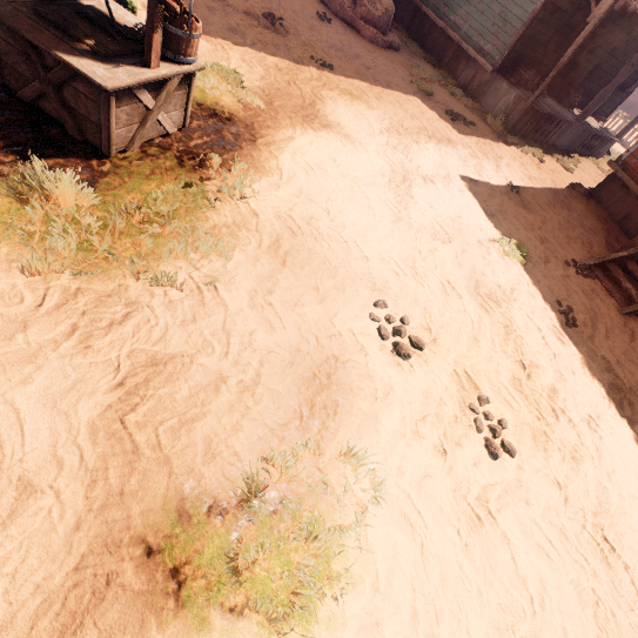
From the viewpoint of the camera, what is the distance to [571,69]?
12.3m

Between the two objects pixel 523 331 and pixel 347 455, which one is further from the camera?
pixel 523 331

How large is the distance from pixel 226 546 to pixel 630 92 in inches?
816

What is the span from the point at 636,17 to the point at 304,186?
10.5 m

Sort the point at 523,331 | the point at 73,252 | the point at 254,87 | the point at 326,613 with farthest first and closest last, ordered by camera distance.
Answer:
the point at 254,87 > the point at 523,331 > the point at 73,252 > the point at 326,613

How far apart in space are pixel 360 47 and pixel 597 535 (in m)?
12.0

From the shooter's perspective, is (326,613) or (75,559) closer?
(75,559)

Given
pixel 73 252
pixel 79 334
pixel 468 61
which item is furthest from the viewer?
pixel 468 61

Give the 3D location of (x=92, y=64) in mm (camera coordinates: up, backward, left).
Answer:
(2331, -3413, 2065)

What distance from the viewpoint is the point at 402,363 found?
3839 millimetres

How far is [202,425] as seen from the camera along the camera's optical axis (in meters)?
2.72

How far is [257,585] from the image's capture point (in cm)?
230

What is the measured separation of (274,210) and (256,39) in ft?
18.4

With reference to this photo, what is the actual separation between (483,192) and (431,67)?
780 centimetres

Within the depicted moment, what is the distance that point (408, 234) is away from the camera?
5.36m

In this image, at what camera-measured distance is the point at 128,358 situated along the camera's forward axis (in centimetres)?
280

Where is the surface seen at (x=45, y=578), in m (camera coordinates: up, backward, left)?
(-1.32, -2.00, 1.40)

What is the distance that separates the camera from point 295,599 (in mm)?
2325

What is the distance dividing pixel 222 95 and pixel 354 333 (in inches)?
174

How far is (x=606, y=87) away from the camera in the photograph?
1115 cm

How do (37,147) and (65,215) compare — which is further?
(37,147)

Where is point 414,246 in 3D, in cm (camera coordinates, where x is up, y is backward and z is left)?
(103, -521, -134)

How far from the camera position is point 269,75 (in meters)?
6.80
